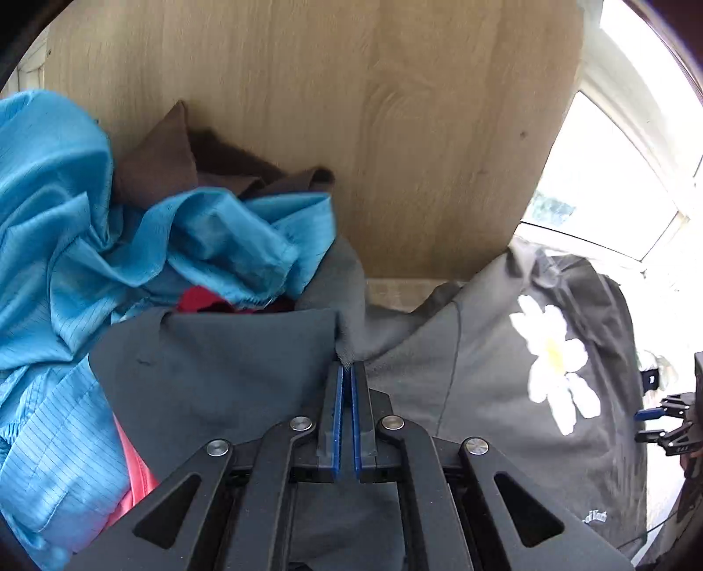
- Could you estimate how far the point at (339,384) is from the camera?
- 0.10 m
- Which has the larger distance to the camera, the point at (400,430) or the point at (266,97)?
- the point at (266,97)
- Estimate the camera's range to the point at (351,242).
- 0.26 m
- which is deeper the point at (555,372) or the point at (560,297)
- the point at (560,297)
- Depth to the point at (285,168), please.
- 0.19 m
